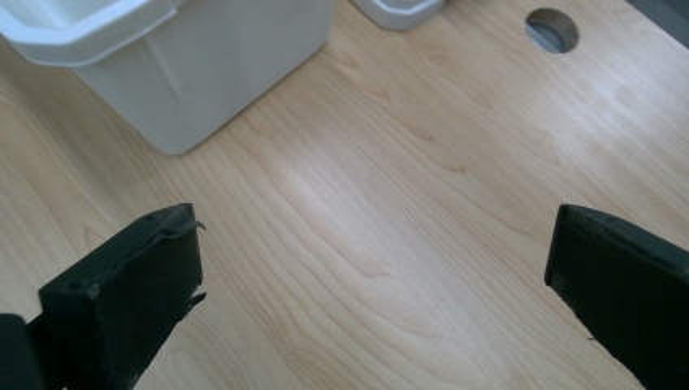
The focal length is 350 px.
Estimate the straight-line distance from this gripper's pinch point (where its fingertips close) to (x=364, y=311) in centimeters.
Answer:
13.3

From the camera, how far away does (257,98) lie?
0.867 ft

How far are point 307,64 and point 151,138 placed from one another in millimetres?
129

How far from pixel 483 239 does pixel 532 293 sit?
0.05m

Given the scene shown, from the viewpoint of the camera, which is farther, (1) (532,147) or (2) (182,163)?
(1) (532,147)

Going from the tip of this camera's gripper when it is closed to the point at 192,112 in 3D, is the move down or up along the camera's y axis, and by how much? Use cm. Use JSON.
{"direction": "up", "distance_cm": 5.6}

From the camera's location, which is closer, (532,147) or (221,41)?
(221,41)

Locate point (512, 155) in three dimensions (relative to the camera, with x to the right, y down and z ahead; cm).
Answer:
(12.9, -3.0, 26.9)

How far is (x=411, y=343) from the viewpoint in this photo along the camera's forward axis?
0.731ft

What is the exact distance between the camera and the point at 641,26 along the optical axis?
0.32 m

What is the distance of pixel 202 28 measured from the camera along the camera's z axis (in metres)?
0.17

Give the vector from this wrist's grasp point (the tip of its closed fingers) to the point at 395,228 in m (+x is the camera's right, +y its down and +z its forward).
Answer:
(0.027, 0.017, 0.132)

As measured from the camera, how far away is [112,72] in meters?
0.15

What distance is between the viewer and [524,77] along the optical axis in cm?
29.2

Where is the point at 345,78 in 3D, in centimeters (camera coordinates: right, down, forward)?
(0.1, -9.0, 27.6)

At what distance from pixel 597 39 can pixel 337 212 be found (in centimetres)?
28.2

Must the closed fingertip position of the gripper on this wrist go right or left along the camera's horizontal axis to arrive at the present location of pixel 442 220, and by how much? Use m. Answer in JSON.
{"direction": "right", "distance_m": 0.061}

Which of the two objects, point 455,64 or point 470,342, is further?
point 455,64

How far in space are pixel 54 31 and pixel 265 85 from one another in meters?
0.14

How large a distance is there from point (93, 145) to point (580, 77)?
384 mm

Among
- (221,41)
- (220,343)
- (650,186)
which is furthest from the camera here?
(650,186)

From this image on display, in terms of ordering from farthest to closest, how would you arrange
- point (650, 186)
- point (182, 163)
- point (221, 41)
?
point (650, 186) → point (182, 163) → point (221, 41)

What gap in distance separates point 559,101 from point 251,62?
244mm

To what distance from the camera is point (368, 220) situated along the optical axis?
244 millimetres

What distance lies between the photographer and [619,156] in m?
0.28

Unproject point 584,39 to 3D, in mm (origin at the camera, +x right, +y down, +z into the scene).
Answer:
(213, -137, 310)

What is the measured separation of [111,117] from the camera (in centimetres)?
24.9
